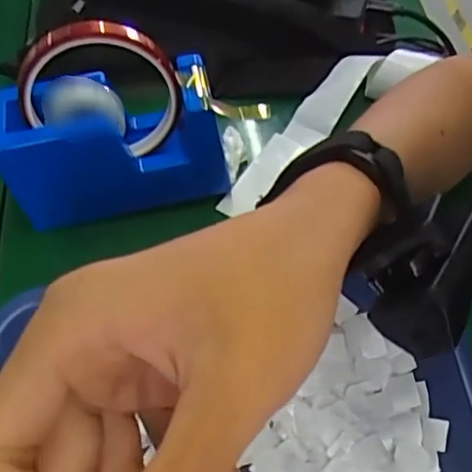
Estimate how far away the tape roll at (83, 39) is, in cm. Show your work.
Edge pixels: (16, 85), (180, 85)
Physical span ~ 9.3 cm
Span in the image = 180 - 16 = 164 px
Focal length ~ 600 px
Depth = focal length * physical span / span in the image = 600 * 9.3 / 164 = 34.0 cm
